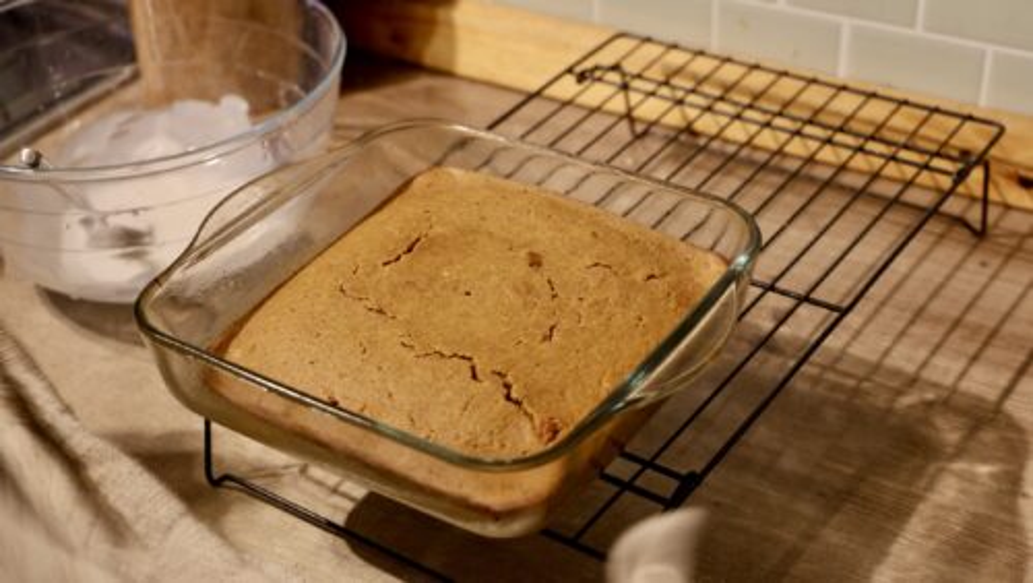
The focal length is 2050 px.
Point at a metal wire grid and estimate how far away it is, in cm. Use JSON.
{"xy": [798, 201], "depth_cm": 109.9}
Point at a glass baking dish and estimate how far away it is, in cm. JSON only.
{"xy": [354, 437], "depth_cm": 80.1}
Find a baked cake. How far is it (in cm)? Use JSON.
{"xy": [476, 313], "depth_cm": 84.6}
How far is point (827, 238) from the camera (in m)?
1.069
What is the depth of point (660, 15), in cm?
117.3
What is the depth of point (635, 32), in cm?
119.0
